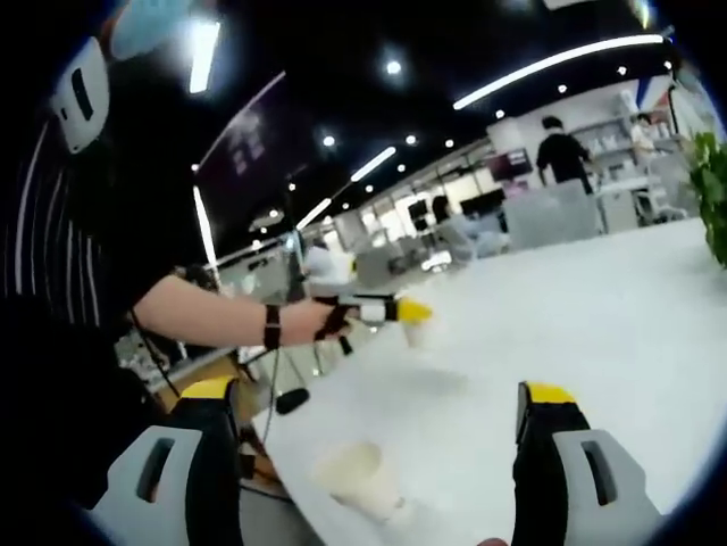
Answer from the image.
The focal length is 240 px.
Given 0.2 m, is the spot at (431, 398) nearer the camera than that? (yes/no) no
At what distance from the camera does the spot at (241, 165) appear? 62.5 cm
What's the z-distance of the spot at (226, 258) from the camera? 503.4 cm
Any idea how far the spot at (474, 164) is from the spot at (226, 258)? 626.2 cm
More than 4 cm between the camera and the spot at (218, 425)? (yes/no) yes
